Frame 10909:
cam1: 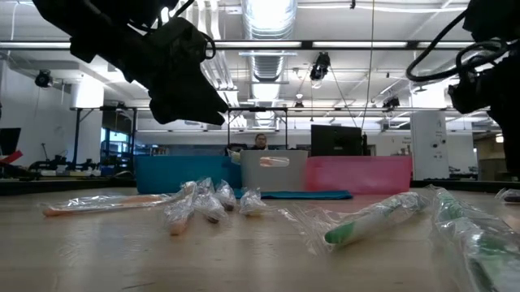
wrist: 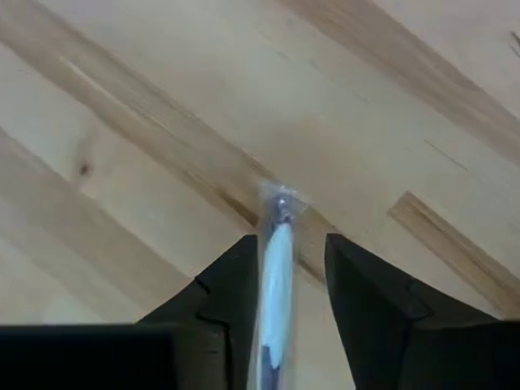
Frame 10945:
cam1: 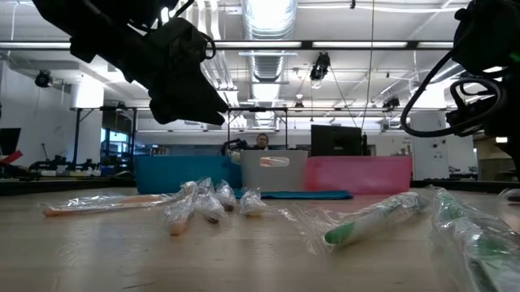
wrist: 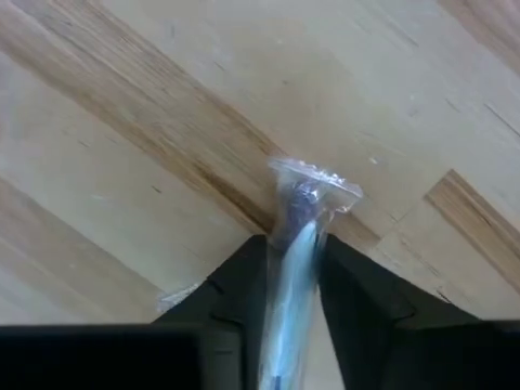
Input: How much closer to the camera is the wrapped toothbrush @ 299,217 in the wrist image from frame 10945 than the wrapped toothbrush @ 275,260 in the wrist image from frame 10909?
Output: 4.3cm
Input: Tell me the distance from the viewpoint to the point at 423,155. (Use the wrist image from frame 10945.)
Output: 9.6cm
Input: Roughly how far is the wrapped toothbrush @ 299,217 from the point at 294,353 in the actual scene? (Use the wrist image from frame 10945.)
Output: 4.3cm
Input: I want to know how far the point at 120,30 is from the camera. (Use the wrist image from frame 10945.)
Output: 8.7cm
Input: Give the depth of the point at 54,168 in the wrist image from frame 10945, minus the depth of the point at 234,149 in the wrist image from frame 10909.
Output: -4.4cm
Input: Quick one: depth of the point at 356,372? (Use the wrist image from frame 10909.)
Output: 8.3cm
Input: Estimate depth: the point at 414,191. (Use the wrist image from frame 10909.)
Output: 13.2cm
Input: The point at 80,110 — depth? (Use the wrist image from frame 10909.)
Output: 14.9cm
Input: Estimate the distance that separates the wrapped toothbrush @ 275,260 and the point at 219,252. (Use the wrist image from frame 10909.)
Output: 2.5cm
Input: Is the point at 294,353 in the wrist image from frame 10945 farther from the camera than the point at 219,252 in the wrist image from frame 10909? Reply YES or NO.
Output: NO
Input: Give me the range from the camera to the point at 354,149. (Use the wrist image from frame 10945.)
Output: 9.6cm
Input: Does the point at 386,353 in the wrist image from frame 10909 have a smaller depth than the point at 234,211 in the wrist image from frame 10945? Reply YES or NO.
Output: YES
